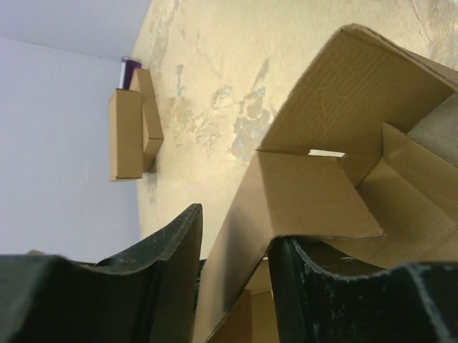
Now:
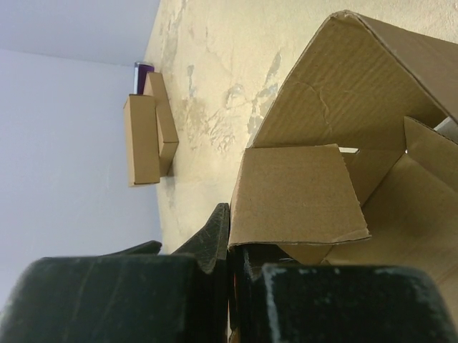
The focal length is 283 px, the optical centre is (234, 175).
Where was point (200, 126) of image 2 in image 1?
[186, 124]
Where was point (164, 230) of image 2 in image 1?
[143, 226]
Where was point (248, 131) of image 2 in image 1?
[234, 131]
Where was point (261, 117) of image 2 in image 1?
[248, 118]
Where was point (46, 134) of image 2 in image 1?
[24, 123]
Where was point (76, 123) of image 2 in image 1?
[58, 114]
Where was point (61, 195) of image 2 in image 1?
[38, 186]
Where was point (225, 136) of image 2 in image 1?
[212, 135]
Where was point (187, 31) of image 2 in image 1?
[179, 31]
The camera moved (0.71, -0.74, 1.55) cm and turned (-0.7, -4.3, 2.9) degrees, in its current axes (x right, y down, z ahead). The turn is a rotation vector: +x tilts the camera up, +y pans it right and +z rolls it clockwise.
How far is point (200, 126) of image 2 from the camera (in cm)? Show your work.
Match in image 1: (186, 124)
Lens distortion: small
Corrected for the turn = (186, 124) rotated by (0.7, 4.3, -2.9) degrees = (205, 123)
Parallax in x = 205 − 200 = 5 px, too small to triangulate
Estimated depth ≈ 45.4 cm
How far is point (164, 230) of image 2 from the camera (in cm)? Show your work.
Match in image 1: (143, 226)
Lens distortion: small
Corrected for the turn = (143, 226) rotated by (0.7, 4.3, -2.9) degrees = (169, 225)
Parallax in x = 169 − 164 = 5 px, too small to triangulate
Estimated depth ≈ 71.0 cm
